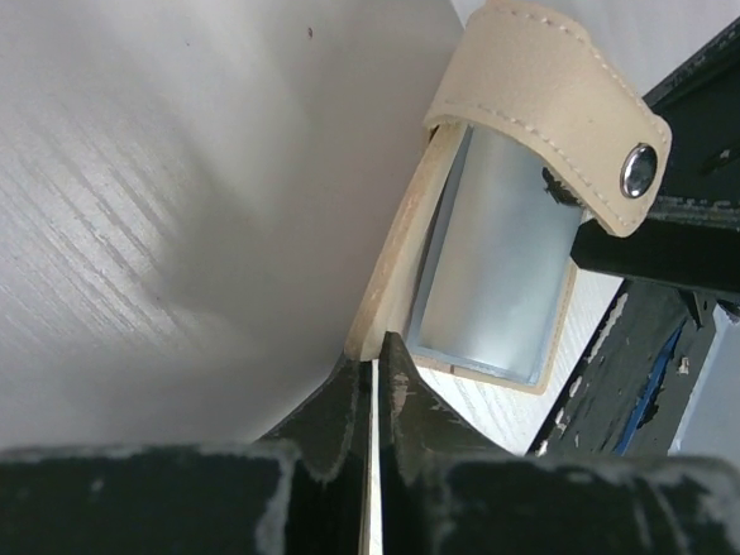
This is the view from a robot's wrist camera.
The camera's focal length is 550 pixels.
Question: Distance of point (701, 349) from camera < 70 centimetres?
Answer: Yes.

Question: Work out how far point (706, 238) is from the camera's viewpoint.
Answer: Around 17.5 centimetres.

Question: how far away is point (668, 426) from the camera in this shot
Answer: Somewhere near 30.6 centimetres.

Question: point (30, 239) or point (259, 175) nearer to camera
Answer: point (30, 239)

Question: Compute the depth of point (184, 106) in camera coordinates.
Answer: Maybe 11.6 centimetres.

